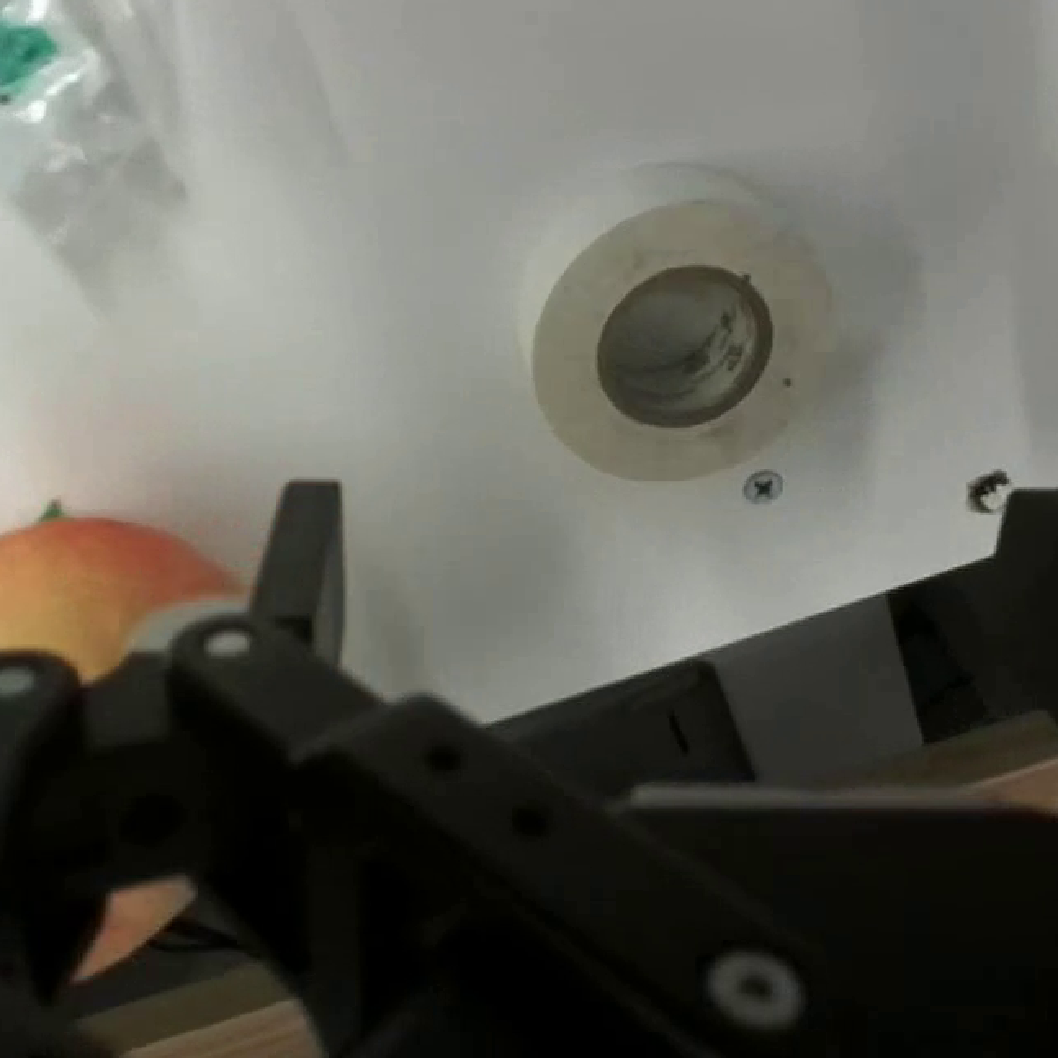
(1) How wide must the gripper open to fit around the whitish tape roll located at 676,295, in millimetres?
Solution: 55 millimetres.
